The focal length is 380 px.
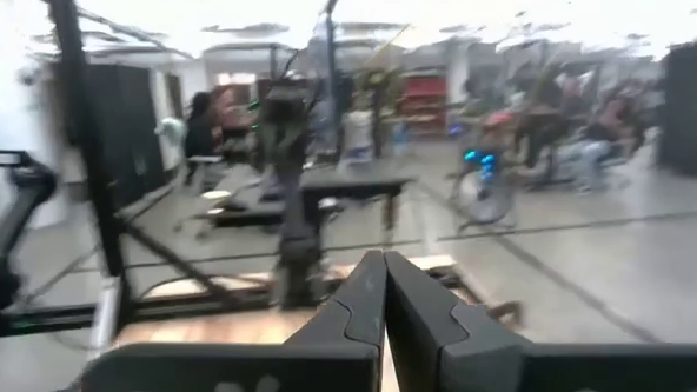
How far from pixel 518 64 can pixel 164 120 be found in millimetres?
3904

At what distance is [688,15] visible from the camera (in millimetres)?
4107

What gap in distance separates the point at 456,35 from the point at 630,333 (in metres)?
3.560

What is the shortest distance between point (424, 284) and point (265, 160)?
0.509 meters

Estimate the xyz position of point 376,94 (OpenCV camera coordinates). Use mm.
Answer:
(122, -445, 1689)

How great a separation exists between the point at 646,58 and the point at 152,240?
5353 millimetres

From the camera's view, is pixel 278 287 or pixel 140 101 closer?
pixel 278 287

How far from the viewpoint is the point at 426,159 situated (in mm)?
4707

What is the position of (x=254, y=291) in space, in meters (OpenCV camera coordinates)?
(-0.209, 0.213, 0.852)

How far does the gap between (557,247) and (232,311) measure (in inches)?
121.03

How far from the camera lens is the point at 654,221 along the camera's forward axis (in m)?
3.636

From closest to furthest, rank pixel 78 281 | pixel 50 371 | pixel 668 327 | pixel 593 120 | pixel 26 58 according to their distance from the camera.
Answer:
pixel 50 371 → pixel 668 327 → pixel 78 281 → pixel 26 58 → pixel 593 120

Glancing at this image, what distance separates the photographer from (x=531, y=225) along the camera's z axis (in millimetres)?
3528

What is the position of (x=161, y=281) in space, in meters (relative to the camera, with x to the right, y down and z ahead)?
(-0.461, 0.212, 0.939)

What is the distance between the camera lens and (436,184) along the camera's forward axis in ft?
14.723

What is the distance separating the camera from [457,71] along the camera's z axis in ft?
15.032

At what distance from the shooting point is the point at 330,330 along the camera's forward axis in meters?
0.062

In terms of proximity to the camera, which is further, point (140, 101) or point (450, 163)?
point (450, 163)

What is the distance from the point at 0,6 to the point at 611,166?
628.3cm

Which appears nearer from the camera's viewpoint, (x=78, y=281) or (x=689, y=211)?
(x=78, y=281)

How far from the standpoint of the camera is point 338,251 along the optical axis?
2.980 metres

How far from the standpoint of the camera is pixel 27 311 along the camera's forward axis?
0.781 meters

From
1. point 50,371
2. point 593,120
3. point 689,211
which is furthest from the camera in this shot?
point 593,120
